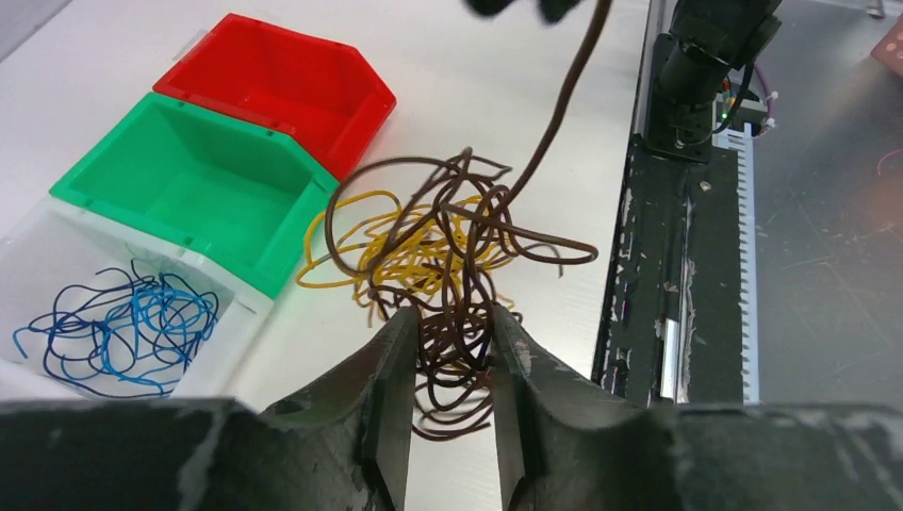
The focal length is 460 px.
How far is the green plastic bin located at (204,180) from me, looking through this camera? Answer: 44.9 centimeters
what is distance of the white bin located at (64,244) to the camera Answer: 35.7 centimeters
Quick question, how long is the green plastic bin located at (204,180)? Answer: 17.7 centimeters
